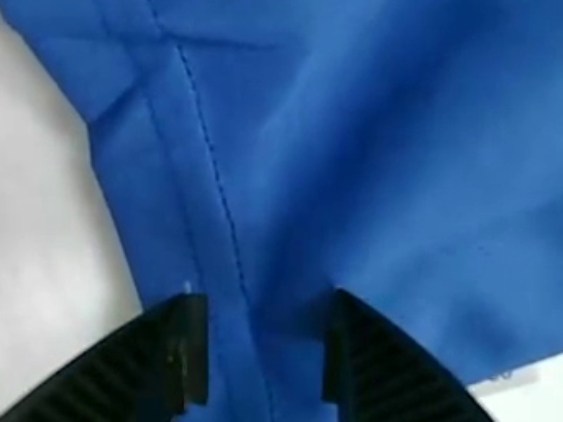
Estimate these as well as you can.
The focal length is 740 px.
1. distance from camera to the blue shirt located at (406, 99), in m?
0.129
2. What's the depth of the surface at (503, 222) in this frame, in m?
0.136
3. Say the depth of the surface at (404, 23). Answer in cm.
12.5
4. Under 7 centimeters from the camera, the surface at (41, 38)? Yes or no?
no
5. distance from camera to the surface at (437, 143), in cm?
12.9
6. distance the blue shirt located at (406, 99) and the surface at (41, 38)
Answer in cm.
6.2
